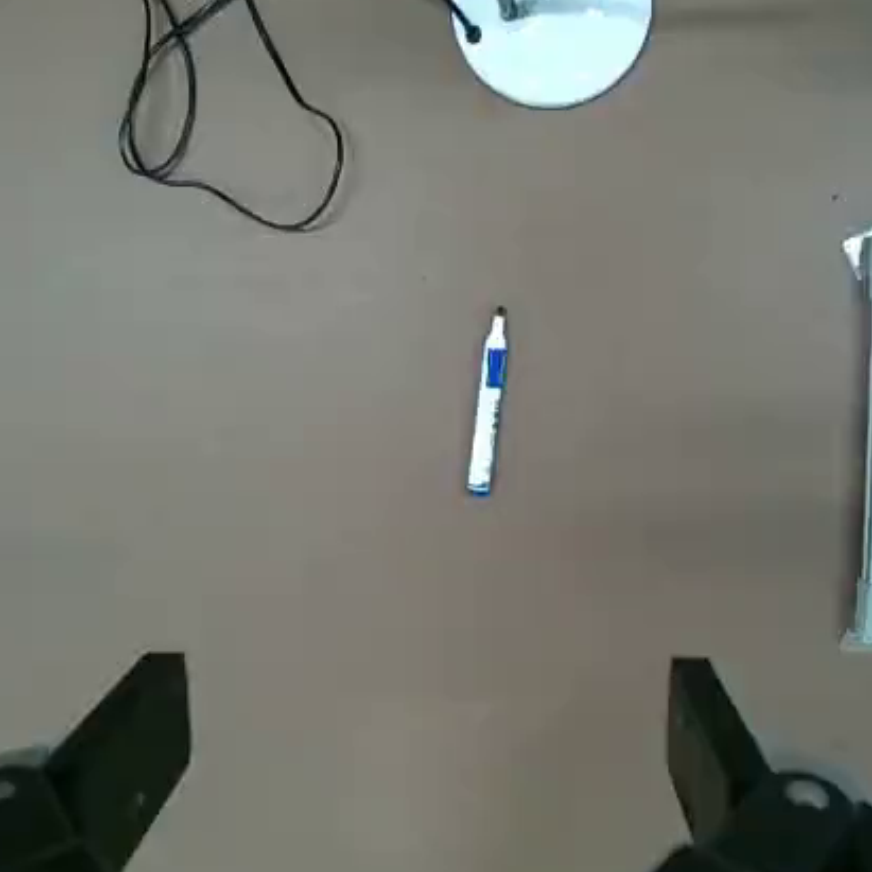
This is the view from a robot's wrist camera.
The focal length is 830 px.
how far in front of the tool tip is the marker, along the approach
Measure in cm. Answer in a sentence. It's 44.7 cm.
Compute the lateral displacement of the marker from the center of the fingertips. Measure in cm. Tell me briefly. Best guess: 1.4 cm right.
